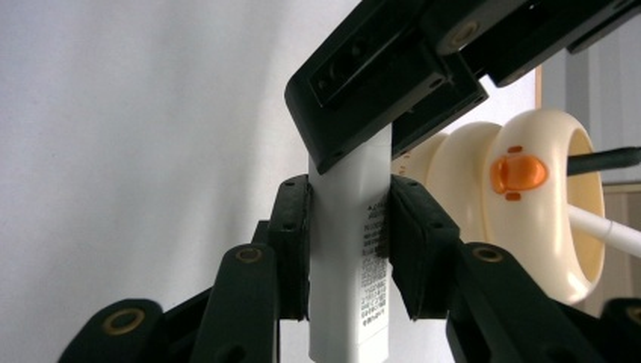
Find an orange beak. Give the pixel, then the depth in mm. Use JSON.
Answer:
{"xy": [517, 173], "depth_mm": 143}

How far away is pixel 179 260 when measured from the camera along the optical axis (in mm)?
129

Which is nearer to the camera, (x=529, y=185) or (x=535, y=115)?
(x=529, y=185)

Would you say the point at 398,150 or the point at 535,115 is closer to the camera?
the point at 398,150

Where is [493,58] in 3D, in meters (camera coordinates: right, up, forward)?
(0.047, 0.033, 0.088)

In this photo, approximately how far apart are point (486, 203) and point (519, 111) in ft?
1.021

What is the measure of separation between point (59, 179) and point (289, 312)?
0.295ft

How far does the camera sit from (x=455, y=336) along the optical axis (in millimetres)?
69

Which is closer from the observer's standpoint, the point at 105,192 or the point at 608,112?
the point at 105,192

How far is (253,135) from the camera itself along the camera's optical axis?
0.156 m

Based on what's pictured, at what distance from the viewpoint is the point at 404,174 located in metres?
0.194

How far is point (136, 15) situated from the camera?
0.127 meters

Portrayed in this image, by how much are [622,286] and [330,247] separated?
1.451 m

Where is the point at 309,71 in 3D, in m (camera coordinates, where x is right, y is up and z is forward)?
(-0.003, 0.027, 0.080)

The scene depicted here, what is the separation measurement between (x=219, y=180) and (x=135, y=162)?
0.111ft

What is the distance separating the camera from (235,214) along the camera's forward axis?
14.7cm

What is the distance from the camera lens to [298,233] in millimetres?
70

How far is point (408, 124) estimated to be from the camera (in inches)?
3.77
